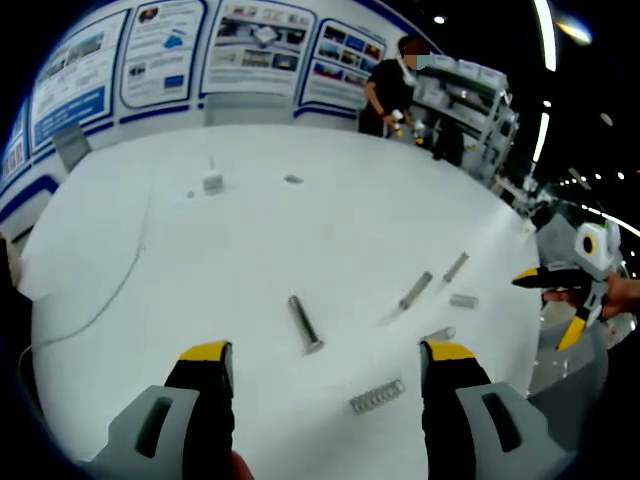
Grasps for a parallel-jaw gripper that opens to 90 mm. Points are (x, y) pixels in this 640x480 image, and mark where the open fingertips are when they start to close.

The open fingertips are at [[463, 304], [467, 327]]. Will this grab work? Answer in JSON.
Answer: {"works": false, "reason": "finger_hits_object"}

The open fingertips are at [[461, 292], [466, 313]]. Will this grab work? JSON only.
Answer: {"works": true}

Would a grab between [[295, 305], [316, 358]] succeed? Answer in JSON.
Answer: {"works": false, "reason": "finger_hits_object"}

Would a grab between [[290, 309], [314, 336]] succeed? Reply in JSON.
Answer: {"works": false, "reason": "too_narrow"}

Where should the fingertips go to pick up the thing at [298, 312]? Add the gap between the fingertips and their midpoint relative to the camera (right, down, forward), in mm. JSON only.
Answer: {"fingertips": [[287, 327], [316, 320]], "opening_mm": 31, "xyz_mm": [-21, 77, 197]}

